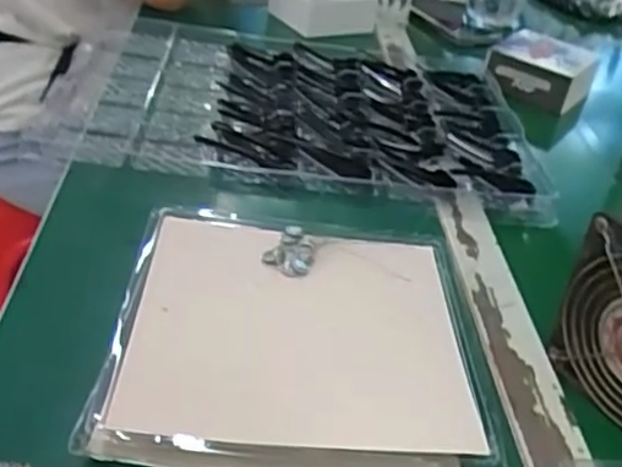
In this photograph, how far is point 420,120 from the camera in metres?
0.772

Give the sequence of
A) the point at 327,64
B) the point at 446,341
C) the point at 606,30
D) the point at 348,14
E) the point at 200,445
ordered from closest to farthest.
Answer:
the point at 200,445 → the point at 446,341 → the point at 327,64 → the point at 348,14 → the point at 606,30

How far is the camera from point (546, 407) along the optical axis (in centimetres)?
45.7

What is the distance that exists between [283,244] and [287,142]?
170 millimetres

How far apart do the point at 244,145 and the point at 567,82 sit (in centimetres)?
43.0

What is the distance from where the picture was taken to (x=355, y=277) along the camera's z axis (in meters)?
0.499

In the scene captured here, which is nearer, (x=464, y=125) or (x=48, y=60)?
(x=464, y=125)

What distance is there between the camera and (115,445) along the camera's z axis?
1.170 feet

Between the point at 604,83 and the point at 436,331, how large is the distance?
99.1 cm

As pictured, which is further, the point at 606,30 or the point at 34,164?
the point at 606,30

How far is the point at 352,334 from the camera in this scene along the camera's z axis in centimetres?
45.4

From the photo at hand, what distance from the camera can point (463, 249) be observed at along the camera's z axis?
1.927 ft

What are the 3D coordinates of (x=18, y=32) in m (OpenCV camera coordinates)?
(-0.402, -0.276, 1.035)

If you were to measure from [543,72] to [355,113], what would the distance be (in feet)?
0.943

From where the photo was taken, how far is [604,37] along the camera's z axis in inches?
53.84

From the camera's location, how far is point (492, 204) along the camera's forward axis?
0.644 meters

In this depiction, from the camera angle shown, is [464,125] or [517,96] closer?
[464,125]

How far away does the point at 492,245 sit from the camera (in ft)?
1.966

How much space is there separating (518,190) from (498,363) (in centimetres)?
20.2

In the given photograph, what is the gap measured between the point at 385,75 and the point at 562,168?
0.722 meters

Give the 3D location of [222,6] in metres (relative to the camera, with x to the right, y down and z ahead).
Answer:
(-0.130, -0.331, 1.101)

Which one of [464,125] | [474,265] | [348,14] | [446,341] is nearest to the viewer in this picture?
[446,341]

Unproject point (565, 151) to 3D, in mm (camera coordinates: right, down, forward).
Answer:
(477, -154, 1423)
